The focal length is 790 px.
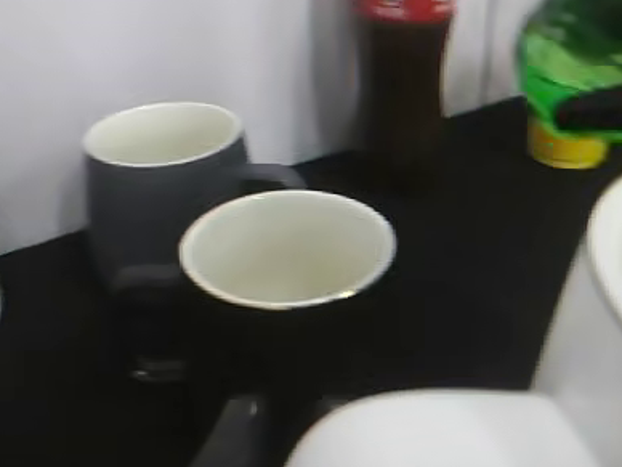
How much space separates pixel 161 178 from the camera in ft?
1.21

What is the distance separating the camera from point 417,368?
13.79 inches

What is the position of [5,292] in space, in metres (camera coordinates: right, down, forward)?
(-0.163, 0.032, 0.414)

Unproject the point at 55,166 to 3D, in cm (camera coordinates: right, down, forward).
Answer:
(-14.8, -3.9, 45.1)

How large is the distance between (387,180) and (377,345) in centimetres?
23.3

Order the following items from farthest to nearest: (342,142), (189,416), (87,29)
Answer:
(342,142)
(87,29)
(189,416)

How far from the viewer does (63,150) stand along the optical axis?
450mm

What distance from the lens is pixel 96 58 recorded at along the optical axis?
441 mm

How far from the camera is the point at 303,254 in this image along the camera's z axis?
1.087ft

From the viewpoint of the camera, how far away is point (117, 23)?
0.44m

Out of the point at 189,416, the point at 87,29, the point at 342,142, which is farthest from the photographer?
the point at 342,142

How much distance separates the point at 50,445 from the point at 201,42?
25.9 cm

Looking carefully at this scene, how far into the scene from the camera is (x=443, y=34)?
473 mm

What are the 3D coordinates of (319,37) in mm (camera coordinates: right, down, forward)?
(6, -128, 520)

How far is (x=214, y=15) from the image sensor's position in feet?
1.54

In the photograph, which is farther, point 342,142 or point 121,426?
point 342,142

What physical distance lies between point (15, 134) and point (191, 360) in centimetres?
20.4

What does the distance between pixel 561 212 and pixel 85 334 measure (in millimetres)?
282

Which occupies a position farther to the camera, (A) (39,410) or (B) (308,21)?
(B) (308,21)

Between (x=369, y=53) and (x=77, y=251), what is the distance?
20.9cm

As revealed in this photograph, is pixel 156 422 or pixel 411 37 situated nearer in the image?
pixel 156 422

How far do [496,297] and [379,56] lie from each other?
0.541ft

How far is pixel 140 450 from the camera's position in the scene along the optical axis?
0.31m
